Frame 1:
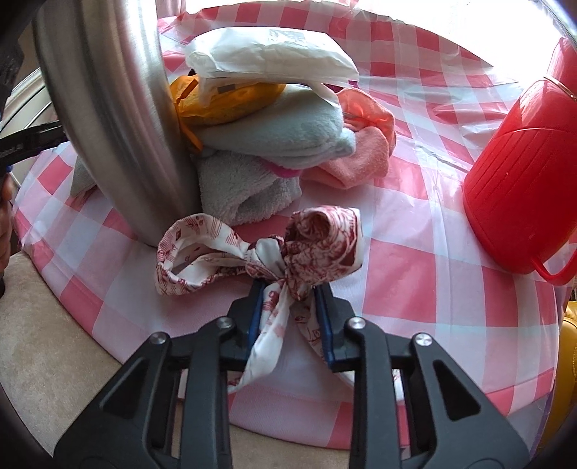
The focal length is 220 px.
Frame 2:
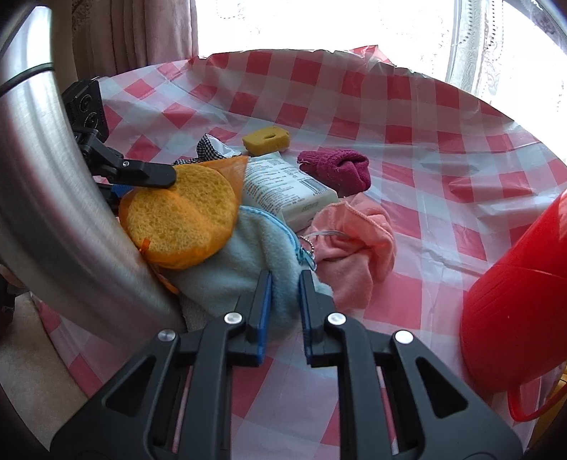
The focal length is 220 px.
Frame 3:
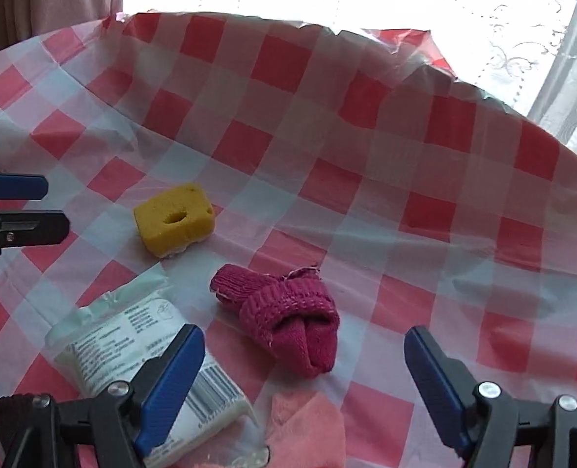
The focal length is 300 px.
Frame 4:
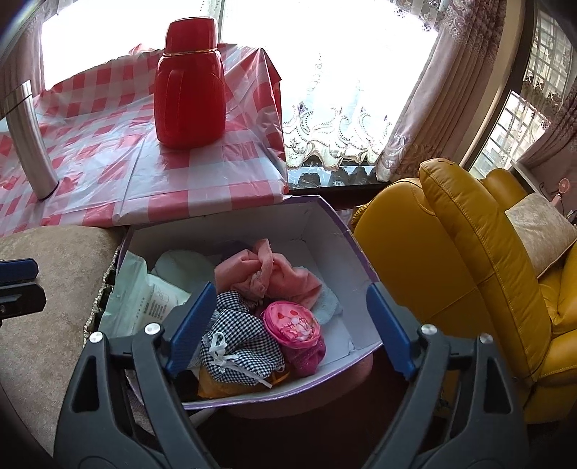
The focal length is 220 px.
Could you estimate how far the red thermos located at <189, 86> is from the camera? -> Close to 25.2 centimeters.
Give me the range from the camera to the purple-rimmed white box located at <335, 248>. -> It's roughly 34.1 centimeters from the lens.
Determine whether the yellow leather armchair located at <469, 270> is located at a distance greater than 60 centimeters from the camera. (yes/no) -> no
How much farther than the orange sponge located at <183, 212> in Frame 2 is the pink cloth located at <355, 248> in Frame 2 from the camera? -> By about 3.5 centimeters.
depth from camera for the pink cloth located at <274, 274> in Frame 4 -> That's 27.6 centimeters.
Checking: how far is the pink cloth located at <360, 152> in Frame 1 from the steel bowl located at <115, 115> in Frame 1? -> Best guess: 15.5 centimeters.
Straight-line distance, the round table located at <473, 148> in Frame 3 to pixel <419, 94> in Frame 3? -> approx 7.9 centimeters
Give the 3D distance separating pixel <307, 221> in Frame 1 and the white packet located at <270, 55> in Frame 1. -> 8.3 centimeters
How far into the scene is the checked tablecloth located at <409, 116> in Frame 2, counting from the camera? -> Estimated at 33.1 centimeters.
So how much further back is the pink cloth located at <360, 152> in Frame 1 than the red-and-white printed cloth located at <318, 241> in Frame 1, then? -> The gap is 6.4 centimeters.
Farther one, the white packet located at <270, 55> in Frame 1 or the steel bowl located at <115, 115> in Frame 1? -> That's the white packet.
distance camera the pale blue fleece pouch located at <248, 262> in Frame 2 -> Roughly 12.5 centimeters from the viewpoint.
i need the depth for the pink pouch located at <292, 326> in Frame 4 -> I'd estimate 22.8 centimeters.
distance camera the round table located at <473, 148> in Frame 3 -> Somewhere near 25.9 centimeters.
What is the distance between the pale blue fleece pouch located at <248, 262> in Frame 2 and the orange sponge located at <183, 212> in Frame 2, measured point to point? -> Just about 4.9 centimeters.
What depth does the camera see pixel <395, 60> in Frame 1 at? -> I'd estimate 33.0 centimeters.
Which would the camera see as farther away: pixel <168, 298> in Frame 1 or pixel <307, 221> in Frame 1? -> Pixel <168, 298> in Frame 1, by depth.
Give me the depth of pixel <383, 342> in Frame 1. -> 6.6 centimeters from the camera.
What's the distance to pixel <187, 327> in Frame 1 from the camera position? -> Roughly 11.0 centimeters from the viewpoint.
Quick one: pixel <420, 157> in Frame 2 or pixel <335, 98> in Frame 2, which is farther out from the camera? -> Pixel <335, 98> in Frame 2 is farther.
